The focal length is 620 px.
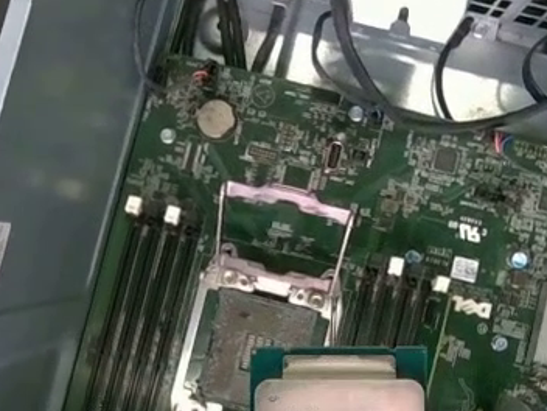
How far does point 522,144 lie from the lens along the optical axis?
1.044 feet

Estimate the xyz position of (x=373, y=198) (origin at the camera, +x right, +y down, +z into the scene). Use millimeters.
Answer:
(53, -4, 322)

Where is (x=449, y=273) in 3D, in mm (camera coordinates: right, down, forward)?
(92, 35, 317)

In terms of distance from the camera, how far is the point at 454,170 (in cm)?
32.0

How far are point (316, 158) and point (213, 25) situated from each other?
97mm

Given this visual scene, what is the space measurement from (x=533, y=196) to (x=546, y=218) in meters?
0.013

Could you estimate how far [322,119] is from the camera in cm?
32.7

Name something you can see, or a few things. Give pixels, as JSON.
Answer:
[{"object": "cpu cover", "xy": [280, 198]}]

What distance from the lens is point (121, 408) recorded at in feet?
1.049

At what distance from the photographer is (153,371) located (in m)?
0.319

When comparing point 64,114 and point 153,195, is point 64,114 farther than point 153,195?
No

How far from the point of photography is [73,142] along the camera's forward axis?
258 mm

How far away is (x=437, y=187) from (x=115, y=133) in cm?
16.6

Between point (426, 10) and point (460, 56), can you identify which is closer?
point (426, 10)

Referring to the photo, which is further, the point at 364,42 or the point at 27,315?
the point at 364,42

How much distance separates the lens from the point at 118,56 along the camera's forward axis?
28.5cm

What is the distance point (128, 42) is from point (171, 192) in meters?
0.080

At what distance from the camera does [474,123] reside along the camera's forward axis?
312mm
